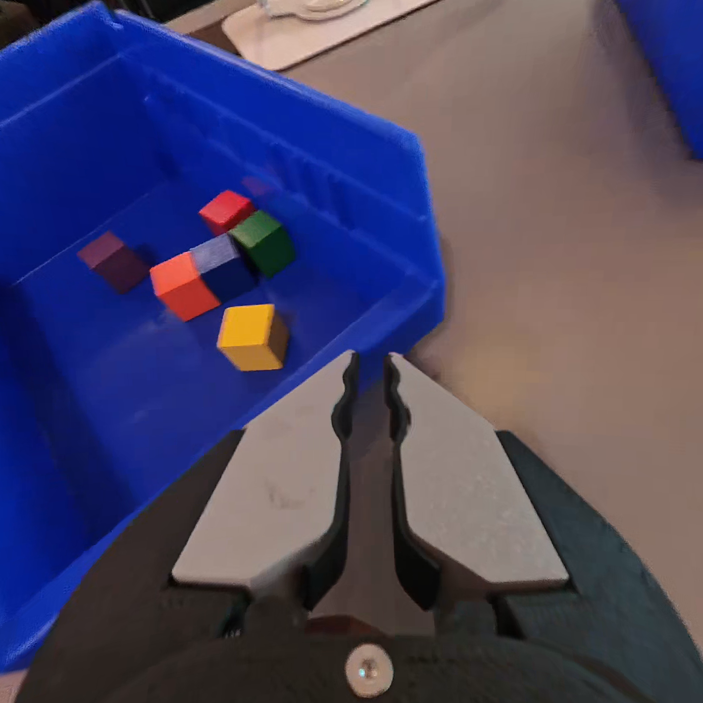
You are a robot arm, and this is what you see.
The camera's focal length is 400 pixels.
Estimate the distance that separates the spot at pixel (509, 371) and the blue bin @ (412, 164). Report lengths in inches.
Approximately 4.2 inches.
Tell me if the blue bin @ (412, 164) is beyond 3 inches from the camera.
Yes.
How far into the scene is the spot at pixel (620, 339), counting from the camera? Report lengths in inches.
Approximately 7.4 inches.
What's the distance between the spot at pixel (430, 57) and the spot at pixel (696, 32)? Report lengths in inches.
Approximately 8.0 inches.
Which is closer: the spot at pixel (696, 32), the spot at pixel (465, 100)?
The spot at pixel (696, 32).
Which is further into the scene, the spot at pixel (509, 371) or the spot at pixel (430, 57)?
The spot at pixel (430, 57).
